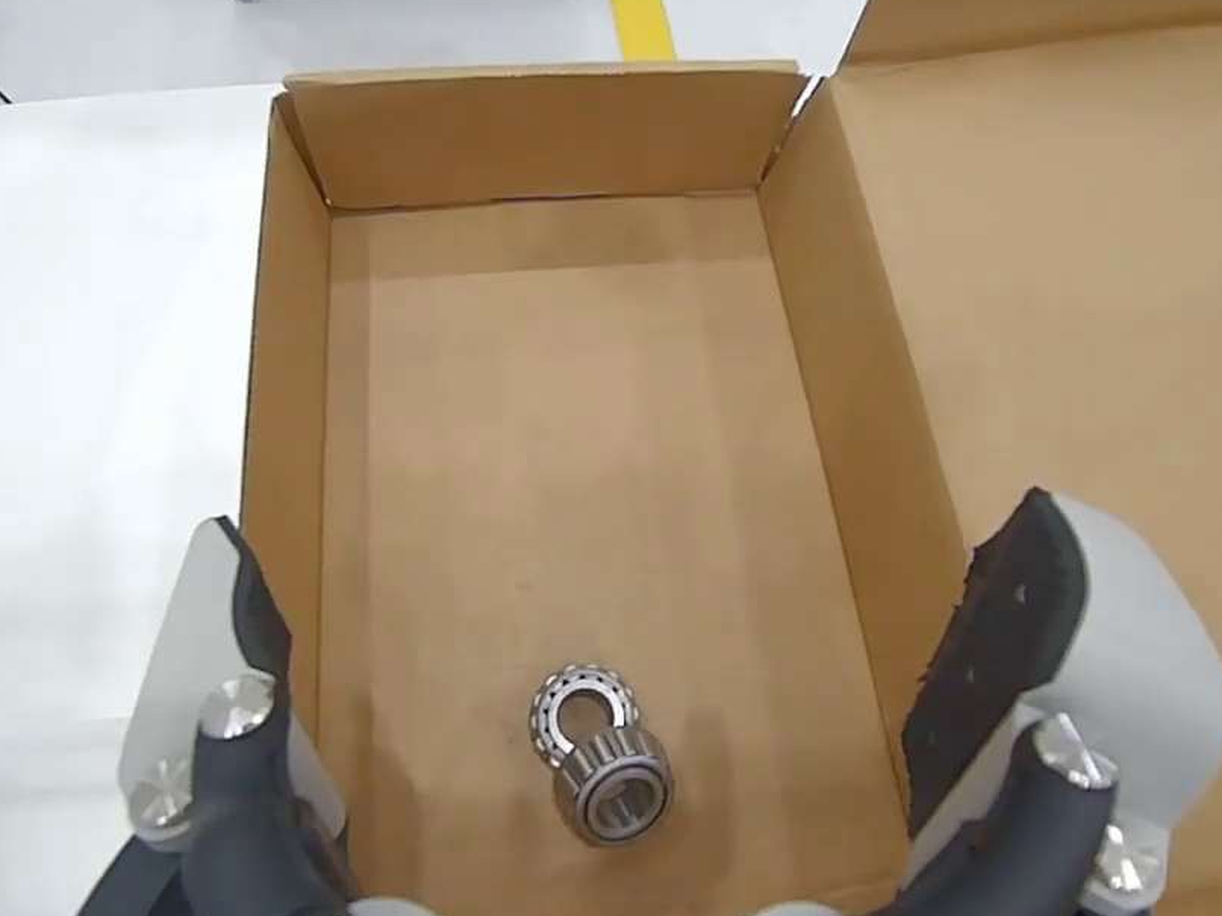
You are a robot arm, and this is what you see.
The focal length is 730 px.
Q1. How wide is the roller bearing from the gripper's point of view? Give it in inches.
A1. 1.4

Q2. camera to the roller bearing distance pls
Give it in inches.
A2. 8.7

